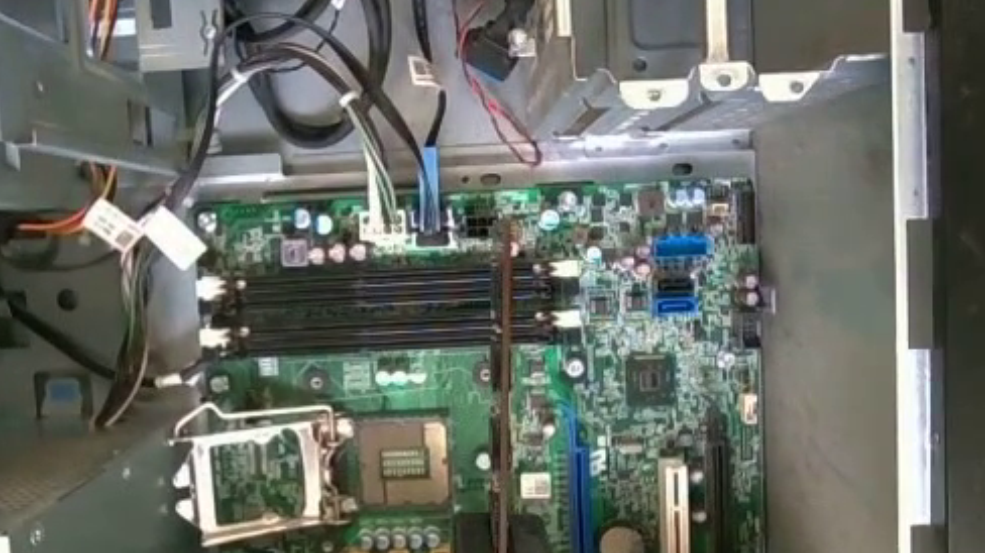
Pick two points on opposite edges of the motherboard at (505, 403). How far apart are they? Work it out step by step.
Physical span: about 23.7 cm
Opposite edges: (214, 409), (759, 398)
Span in pixels = sqrt((759 - 214)^2 + (409 - 398)^2) = 545 px
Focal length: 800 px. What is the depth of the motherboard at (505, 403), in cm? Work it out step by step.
Depth = focal length * physical span / span in pixels = 800 * 23.7 / 545 = 34.8 cm
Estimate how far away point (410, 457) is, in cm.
35.2
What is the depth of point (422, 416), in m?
0.349
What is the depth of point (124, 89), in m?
0.285
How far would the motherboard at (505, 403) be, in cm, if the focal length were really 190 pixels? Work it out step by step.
Depth = focal length * physical span / span in pixels = 190 * 23.7 / 545 = 8.3 cm
